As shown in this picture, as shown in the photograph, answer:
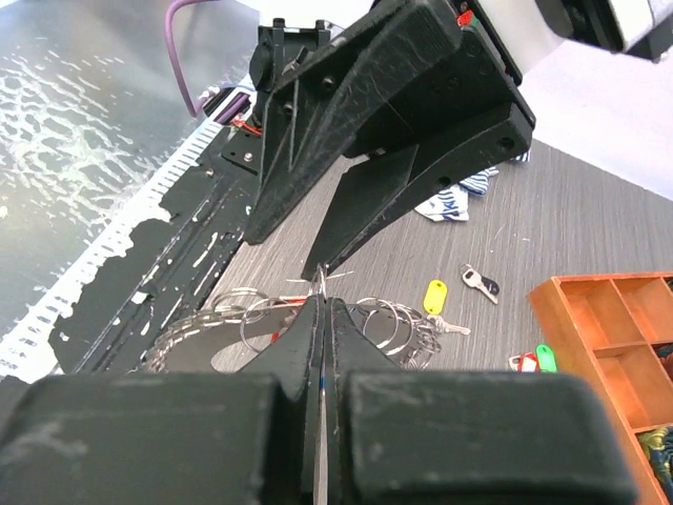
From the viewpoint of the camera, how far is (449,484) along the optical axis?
30 millimetres

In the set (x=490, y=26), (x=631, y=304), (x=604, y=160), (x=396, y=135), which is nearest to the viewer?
(x=490, y=26)

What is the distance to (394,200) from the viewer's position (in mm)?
195

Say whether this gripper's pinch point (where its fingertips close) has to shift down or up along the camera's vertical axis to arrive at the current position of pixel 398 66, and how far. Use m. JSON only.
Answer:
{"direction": "up", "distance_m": 0.090}

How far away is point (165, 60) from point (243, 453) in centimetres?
67.8

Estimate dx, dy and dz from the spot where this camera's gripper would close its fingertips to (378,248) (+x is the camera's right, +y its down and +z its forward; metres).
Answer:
(0.060, -0.028, 0.355)

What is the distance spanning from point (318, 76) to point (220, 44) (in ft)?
1.802

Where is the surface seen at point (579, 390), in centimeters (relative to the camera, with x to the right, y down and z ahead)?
(2.1, 1.1, 3.4)

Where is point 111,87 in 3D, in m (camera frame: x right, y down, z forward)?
(-0.289, -0.224, 0.540)

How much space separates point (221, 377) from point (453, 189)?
0.579 metres

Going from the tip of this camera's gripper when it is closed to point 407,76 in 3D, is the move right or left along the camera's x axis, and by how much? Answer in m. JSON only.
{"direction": "right", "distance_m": 0.032}

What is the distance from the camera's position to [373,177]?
0.215 m

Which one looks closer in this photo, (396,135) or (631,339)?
(396,135)

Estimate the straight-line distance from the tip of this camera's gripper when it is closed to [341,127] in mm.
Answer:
75

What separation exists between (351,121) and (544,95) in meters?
0.686

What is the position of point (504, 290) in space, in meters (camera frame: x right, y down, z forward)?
(0.218, 0.042, 0.517)

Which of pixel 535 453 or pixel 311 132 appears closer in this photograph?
pixel 535 453

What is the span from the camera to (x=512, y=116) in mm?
171

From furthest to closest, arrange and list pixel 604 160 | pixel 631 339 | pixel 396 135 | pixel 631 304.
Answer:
pixel 604 160
pixel 631 304
pixel 631 339
pixel 396 135

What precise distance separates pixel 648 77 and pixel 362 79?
71.2 centimetres

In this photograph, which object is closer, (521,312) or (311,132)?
(311,132)

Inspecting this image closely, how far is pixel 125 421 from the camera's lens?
32 mm

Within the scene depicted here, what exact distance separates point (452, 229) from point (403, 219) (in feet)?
0.231

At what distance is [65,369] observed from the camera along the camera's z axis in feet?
1.157

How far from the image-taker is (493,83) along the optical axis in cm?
16.8

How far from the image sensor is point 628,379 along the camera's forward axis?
48.1 cm

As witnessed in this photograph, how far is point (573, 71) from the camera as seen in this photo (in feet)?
2.183
